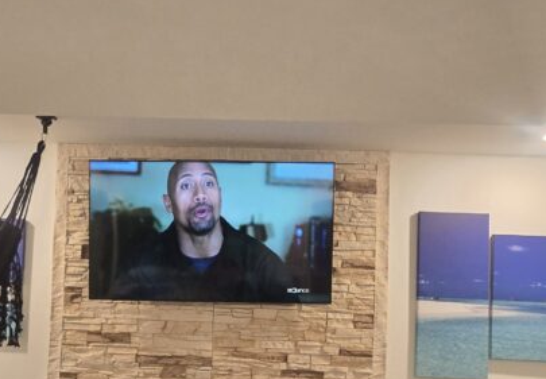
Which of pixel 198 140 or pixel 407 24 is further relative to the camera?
pixel 198 140

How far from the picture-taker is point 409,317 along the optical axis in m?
3.10

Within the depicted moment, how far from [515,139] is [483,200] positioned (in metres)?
0.47

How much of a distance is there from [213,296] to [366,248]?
0.90 m

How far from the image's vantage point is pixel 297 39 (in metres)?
2.39

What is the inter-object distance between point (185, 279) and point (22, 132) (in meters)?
1.20

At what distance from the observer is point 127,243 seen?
2.84 metres

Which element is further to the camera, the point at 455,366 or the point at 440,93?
the point at 455,366

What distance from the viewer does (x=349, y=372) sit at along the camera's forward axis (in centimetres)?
298

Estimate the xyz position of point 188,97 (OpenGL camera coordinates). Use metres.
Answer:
(-0.39, 0.41, -2.41)

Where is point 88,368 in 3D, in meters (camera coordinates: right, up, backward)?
(-1.05, -1.02, -2.87)

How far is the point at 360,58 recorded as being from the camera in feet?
7.95

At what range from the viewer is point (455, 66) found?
248 centimetres

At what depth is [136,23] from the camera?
2315mm

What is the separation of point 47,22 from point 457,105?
1.83 m

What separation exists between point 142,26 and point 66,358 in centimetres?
186

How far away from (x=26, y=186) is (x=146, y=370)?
3.96 feet

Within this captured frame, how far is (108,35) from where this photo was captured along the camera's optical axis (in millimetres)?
2317

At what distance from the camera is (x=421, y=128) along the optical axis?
2.65 metres

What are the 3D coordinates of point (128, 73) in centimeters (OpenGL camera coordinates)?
(-65, 51, -237)

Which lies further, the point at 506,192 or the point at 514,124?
the point at 506,192
